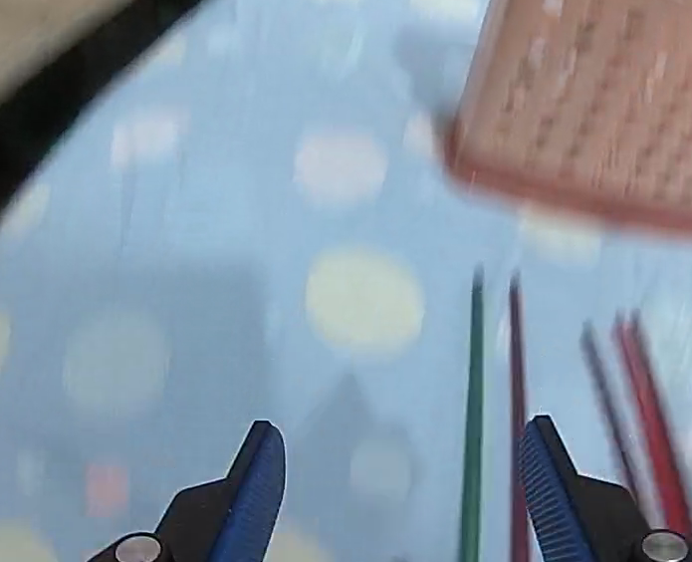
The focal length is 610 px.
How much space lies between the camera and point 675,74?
0.244 metres

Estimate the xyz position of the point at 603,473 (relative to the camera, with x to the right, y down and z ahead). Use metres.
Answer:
(0.105, 0.081, 0.229)

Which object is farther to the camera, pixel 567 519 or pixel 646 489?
pixel 646 489

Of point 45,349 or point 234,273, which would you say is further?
point 234,273

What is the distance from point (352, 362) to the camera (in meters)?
0.253

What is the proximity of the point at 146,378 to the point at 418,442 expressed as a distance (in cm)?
11.3

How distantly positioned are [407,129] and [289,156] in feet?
0.243

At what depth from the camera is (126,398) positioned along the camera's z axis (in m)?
0.233

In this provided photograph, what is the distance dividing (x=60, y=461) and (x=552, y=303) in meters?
0.229

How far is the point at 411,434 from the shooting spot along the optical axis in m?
0.236

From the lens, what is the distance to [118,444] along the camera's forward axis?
0.221 m

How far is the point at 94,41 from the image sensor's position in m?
0.377

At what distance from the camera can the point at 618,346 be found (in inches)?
10.56

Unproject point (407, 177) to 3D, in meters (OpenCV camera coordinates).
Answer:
(0.033, -0.055, 0.322)

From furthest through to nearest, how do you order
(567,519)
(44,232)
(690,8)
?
(44,232)
(690,8)
(567,519)

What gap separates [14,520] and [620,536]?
212 millimetres

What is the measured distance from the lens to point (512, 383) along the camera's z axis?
0.254 m

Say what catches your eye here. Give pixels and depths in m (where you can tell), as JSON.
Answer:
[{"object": "pink perforated utensil holder", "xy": [628, 94], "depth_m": 0.258}, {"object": "blue dotted tablecloth", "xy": [220, 263], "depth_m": 0.278}, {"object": "green chopstick", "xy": [466, 522], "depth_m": 0.215}, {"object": "dark red chopstick", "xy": [520, 531]}]
